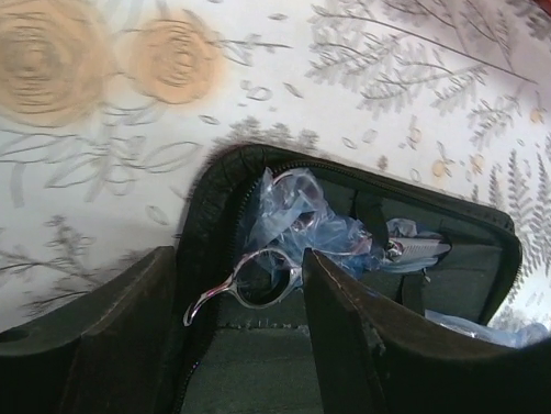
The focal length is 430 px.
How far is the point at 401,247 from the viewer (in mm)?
206

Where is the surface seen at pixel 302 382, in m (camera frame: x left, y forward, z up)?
(-0.012, 0.199, -0.081)

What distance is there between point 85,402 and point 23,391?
2.1 centimetres

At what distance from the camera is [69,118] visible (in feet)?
0.400

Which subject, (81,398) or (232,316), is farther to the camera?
(232,316)

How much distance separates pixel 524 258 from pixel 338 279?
0.772 feet

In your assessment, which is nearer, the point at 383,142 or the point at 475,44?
the point at 383,142

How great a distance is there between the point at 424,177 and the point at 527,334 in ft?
0.587

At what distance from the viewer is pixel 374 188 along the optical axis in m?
0.192

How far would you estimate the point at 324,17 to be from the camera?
0.165 m

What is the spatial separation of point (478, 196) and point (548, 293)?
135 millimetres

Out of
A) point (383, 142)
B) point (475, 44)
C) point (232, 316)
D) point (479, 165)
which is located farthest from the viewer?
point (479, 165)

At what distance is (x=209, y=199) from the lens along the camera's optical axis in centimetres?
15.0

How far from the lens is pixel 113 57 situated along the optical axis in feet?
0.411

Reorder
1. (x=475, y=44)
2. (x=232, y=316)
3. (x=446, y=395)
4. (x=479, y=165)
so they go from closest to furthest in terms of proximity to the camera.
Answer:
1. (x=446, y=395)
2. (x=232, y=316)
3. (x=475, y=44)
4. (x=479, y=165)

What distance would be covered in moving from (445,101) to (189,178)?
0.450 feet

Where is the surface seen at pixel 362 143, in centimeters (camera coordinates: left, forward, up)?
(-3.8, 19.0, 2.8)

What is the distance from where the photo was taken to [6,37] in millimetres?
109

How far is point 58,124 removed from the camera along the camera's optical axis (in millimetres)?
121

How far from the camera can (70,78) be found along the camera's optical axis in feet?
0.393

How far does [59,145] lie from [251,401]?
131 mm

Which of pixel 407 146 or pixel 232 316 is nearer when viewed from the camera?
pixel 232 316

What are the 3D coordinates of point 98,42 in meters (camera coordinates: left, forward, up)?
(0.052, 0.122, 0.048)
